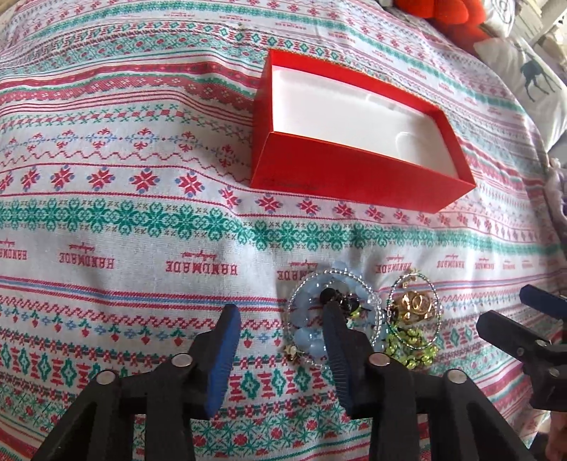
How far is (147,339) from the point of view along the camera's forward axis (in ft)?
0.404

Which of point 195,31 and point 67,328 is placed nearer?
point 67,328

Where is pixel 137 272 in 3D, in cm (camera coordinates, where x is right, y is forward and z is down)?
(-8.2, 12.9, 1.9)

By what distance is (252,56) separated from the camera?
21.6cm

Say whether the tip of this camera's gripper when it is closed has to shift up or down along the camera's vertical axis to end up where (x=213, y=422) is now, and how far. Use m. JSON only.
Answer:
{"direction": "down", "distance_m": 0.066}

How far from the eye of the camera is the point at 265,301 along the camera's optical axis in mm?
153

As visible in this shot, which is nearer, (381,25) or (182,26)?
(182,26)

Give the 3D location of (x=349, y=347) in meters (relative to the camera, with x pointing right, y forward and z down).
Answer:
(0.023, 0.084, 0.038)

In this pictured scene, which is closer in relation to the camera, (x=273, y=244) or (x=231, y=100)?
(x=273, y=244)

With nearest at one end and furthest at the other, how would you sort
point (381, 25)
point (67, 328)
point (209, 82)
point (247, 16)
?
point (67, 328), point (209, 82), point (247, 16), point (381, 25)

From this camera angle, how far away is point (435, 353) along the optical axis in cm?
17.1

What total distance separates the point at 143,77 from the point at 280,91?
11.9 centimetres

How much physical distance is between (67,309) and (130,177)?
0.290 feet

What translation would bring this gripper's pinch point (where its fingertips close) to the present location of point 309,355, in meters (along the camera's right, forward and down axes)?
(0.017, 0.020, 0.038)

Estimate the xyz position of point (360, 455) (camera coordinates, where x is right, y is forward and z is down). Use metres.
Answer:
(0.050, 0.121, 0.142)

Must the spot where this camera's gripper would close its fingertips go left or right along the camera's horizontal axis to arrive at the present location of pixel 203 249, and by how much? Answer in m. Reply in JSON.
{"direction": "left", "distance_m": 0.046}

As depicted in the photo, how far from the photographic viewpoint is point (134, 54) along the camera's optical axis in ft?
0.571

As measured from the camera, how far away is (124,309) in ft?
0.402

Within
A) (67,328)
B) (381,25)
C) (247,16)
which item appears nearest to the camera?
(67,328)

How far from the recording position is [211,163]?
16.6 cm

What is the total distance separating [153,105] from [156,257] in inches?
4.50

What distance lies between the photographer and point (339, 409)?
0.136 metres

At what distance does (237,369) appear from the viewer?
13.2 centimetres

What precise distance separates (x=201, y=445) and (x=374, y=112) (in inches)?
10.58

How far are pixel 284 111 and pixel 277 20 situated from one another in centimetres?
22.1

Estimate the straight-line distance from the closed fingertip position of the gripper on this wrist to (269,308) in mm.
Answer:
25

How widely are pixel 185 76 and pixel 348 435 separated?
0.969 ft
